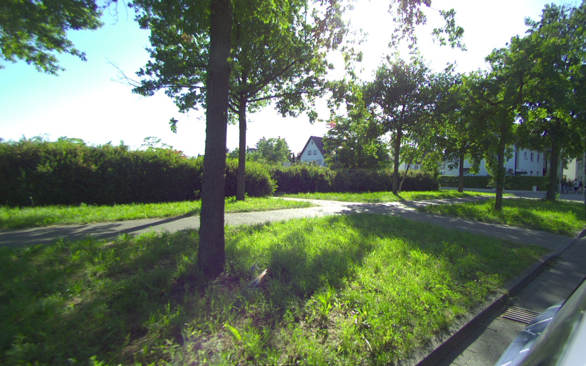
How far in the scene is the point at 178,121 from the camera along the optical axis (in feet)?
41.7

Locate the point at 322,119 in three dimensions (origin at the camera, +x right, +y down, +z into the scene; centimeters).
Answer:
(166, -287, 1500)

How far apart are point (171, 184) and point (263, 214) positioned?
6.16m

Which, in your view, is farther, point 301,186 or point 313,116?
point 301,186

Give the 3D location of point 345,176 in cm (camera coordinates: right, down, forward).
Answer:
(533, -31, 2891)

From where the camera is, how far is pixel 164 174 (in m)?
13.5

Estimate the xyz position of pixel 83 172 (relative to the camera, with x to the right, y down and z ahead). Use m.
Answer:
(-8.16, -0.25, 12.05)

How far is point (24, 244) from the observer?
15.7 ft

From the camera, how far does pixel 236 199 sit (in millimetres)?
12621

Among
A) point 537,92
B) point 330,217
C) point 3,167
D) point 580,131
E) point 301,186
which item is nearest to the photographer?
point 330,217

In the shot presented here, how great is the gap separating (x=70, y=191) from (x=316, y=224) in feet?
32.2

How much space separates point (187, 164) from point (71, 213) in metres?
6.59

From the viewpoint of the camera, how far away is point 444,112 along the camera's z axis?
56.9ft

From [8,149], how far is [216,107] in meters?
12.0

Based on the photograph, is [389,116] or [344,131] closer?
[389,116]

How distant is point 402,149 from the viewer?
25592mm

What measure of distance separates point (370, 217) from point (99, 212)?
733cm

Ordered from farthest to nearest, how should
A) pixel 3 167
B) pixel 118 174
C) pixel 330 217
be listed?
pixel 118 174
pixel 3 167
pixel 330 217

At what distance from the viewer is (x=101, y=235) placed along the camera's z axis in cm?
596

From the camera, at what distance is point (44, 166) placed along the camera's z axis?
11187mm

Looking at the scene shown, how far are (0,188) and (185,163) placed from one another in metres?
6.41

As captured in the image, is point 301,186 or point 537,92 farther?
point 301,186

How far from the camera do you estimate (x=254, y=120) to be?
1284 centimetres
